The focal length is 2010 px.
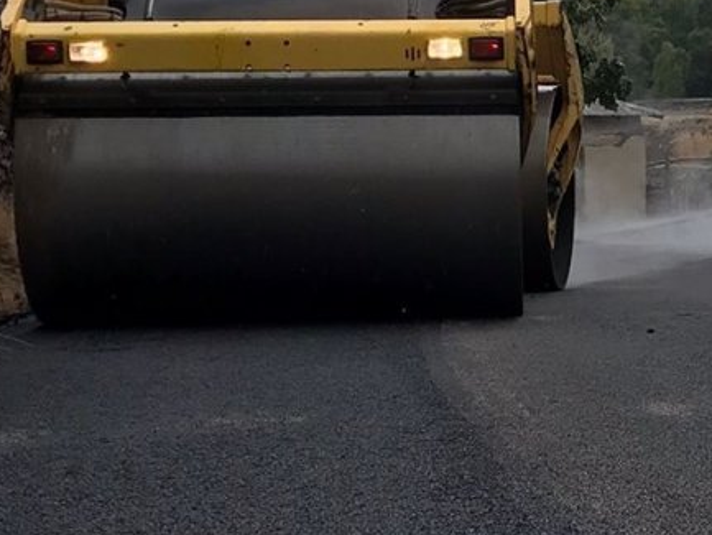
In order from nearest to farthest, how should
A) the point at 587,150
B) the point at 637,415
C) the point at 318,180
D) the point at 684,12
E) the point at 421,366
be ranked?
1. the point at 637,415
2. the point at 421,366
3. the point at 318,180
4. the point at 587,150
5. the point at 684,12

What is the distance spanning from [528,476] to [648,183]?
129 ft

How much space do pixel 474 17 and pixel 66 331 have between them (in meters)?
2.61

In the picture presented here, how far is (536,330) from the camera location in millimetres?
9331

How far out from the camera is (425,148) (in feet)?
30.7

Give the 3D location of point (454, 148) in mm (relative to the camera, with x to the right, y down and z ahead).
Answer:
(455, -548, 9346)

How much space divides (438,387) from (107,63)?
2942 millimetres

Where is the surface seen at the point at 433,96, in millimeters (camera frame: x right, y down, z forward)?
(359, -797, 9416)

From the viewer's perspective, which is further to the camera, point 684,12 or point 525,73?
point 684,12

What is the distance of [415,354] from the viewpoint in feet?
27.4

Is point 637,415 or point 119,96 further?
point 119,96

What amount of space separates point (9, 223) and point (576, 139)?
11.7 feet

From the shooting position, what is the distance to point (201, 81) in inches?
372

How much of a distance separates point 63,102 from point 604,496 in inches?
190

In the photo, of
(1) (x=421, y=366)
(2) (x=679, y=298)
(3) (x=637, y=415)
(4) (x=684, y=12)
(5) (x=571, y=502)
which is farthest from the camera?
(4) (x=684, y=12)

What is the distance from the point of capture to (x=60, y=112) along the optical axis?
9.48m

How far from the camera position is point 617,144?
41.4m

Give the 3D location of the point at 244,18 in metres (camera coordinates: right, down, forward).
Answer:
(-0.55, -1.24, 10.20)

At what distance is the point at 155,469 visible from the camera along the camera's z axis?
5960mm

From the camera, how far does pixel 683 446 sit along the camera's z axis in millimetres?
5988

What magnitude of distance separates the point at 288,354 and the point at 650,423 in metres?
2.44

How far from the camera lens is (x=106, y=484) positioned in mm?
5787
